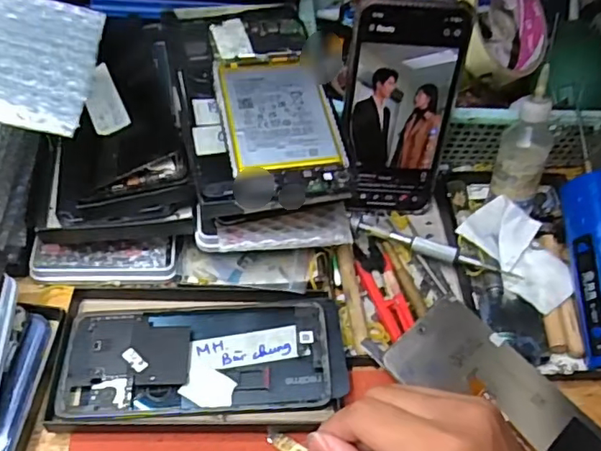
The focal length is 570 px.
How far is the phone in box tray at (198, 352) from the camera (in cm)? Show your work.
Edge pixels: (59, 360), (346, 360)
Real span ≈ 18.1 cm
Apparent span = 346 - 59 = 287 px
Depth = focal length × real span / apparent span = 570 × 18.1 / 287 = 35.9 cm
